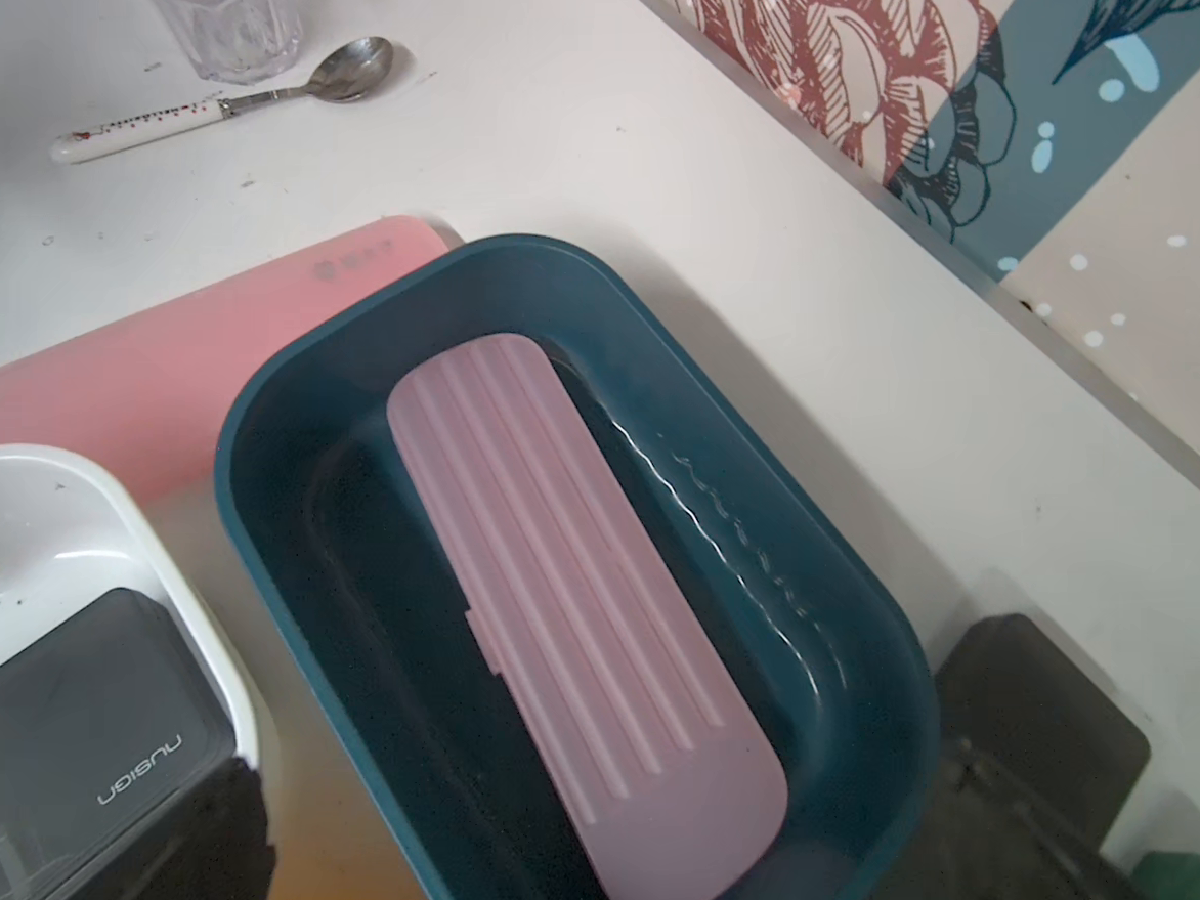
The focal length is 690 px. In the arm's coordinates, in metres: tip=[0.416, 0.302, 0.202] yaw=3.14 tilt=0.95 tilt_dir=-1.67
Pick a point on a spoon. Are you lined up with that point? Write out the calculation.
Spoon: at (352, 68)
Going straight down, the gripper lands at: (536, 785)
Error right in the image ≈ -0.122 m
Error up in the image ≈ 0.339 m
Image right, in the arm's axes = (cos(yaw), sin(yaw)) = (cos(3.14), sin(3.14)) = (-1.000, 0.002)
Image up, in the arm's axes = (-sin(yaw), cos(yaw)) = (-0.002, -1.000)
Move = error right · image right + error up · image up = -0.122 · (-1.000, 0.002) + 0.339 · (-0.002, -1.000) = (0.121, -0.339) m
New position = tip + move = (0.416, 0.302) + (0.121, -0.339) = (0.537, -0.037) m
Length of the move = √(0.121² + (-0.339)²) = 0.360 m
Lined up (within 0.02 m)? 0.360 ≥ 0.02, so no
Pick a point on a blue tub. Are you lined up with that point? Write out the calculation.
Blue tub: at (810, 631)
Going straight down, the gripper lands at: (536, 785)
Error right in the image ≈ 0.107 m
Error up in the image ≈ 0.052 m
Image right, in the arm's axes = (cos(yaw), sin(yaw)) = (cos(3.14), sin(3.14)) = (-1.000, 0.002)
Image up, in the arm's axes = (-sin(yaw), cos(yaw)) = (-0.002, -1.000)
Move = error right · image right + error up · image up = 0.107 · (-1.000, 0.002) + 0.052 · (-0.002, -1.000) = (-0.107, -0.052) m
New position = tip + move = (0.416, 0.302) + (-0.107, -0.052) = (0.309, 0.250) m
Length of the move = √((-0.107)² + (-0.052)²) = 0.119 m
Lined up (within 0.02 m)? 0.119 ≥ 0.02, so no
